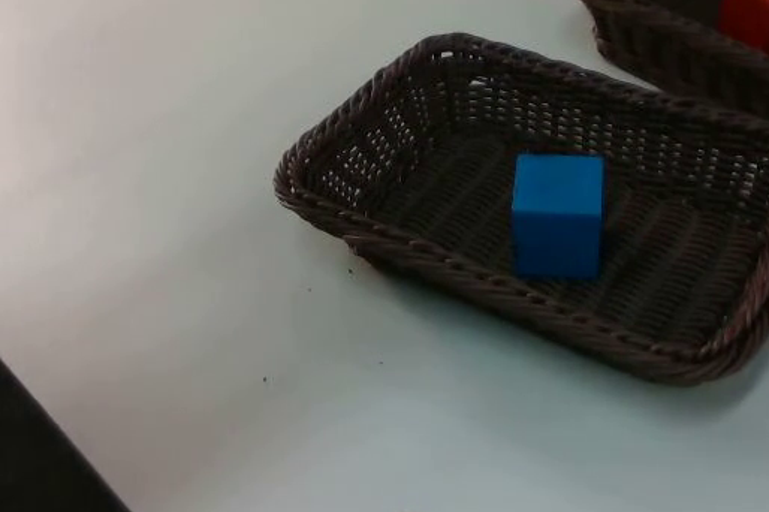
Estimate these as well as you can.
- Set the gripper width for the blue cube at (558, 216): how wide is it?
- 4.8cm.
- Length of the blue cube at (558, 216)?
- 6.9cm.
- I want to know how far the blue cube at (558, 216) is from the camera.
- 49.0cm.
